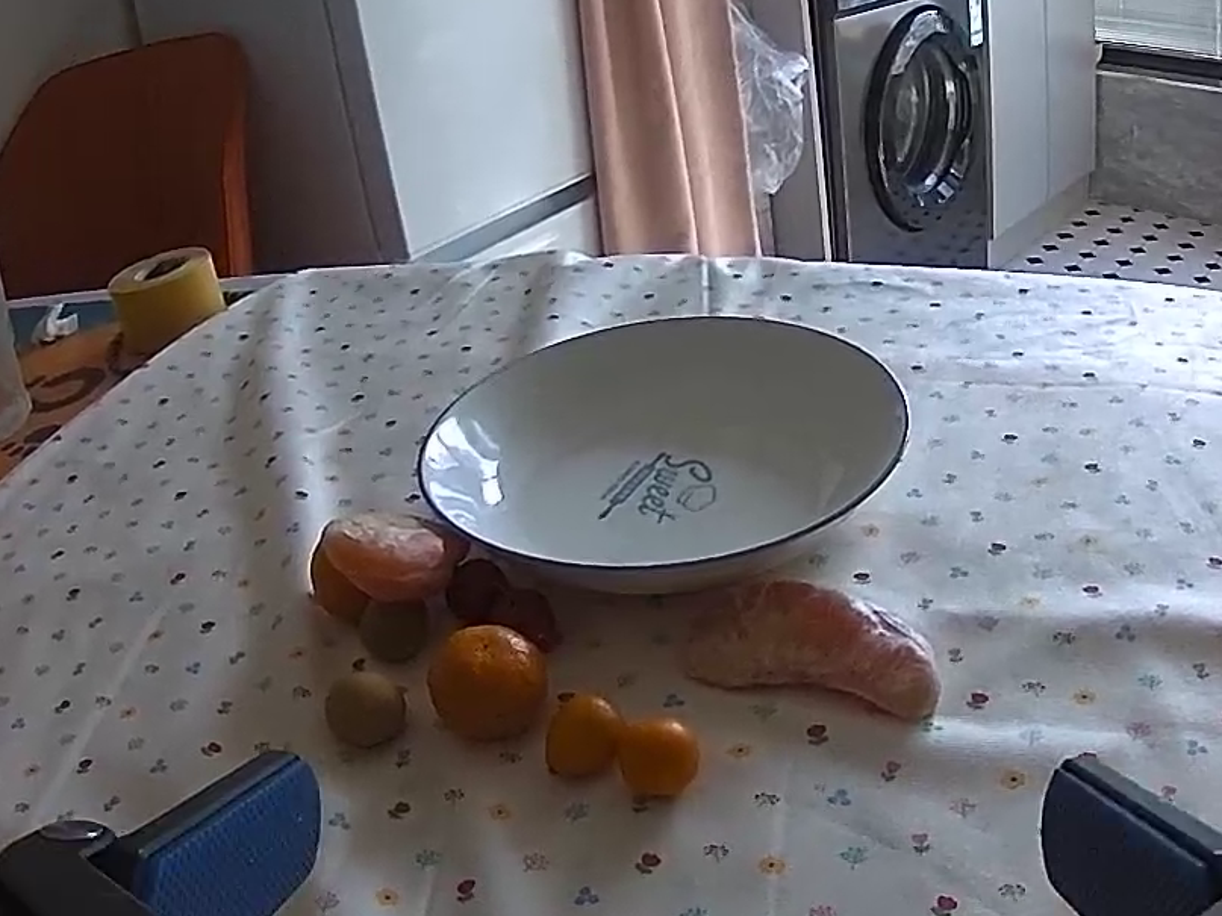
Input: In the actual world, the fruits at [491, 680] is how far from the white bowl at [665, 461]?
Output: The actual distance between the fruits at [491, 680] and the white bowl at [665, 461] is close to 176mm.
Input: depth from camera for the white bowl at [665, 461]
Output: The distance from the camera to the white bowl at [665, 461] is 516mm.
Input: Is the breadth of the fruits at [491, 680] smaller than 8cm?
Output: Yep.
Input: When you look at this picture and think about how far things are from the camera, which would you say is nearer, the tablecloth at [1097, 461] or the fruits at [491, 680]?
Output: Of the tablecloth at [1097, 461] and the fruits at [491, 680], nearest the camera position is the fruits.
